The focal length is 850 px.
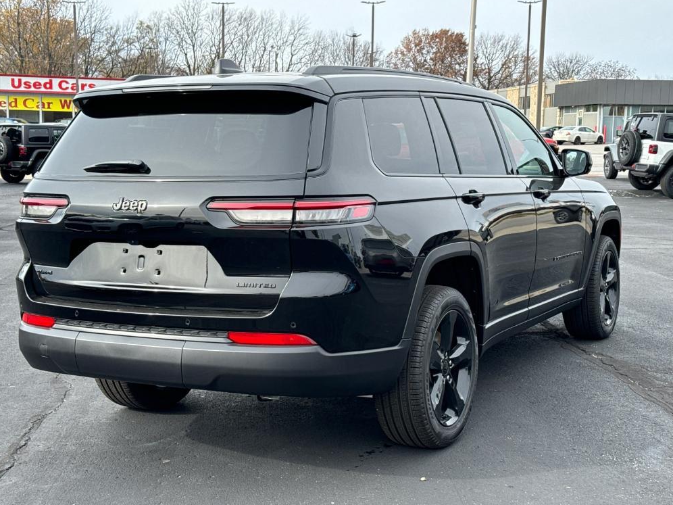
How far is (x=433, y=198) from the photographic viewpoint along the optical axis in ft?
13.1

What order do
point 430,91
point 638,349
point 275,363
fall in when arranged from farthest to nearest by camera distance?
point 638,349, point 430,91, point 275,363

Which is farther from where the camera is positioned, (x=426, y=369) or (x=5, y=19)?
(x=5, y=19)

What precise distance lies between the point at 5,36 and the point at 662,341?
252 feet

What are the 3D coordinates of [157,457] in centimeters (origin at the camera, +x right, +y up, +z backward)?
(-84, -96, -398)

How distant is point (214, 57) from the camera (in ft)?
229

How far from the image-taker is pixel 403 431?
3.93 m

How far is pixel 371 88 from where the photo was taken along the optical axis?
155 inches

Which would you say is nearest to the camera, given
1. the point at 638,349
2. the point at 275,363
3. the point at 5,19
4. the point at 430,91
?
the point at 275,363

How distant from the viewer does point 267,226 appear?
132 inches

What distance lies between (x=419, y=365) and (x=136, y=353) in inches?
48.4

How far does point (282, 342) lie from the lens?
340 cm

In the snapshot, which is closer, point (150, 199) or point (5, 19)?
point (150, 199)

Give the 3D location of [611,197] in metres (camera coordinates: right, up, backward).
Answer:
(2.13, 0.42, -6.60)

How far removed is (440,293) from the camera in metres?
4.02

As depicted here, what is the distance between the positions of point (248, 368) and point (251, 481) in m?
0.62

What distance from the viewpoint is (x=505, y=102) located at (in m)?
5.40

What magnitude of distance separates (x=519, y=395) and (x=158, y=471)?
2.20 m

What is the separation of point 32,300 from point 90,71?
76912 mm

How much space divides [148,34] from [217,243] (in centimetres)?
7560

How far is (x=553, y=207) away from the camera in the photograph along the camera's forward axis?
211 inches

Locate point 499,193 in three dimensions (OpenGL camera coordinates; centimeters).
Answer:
(90, 33, -469)
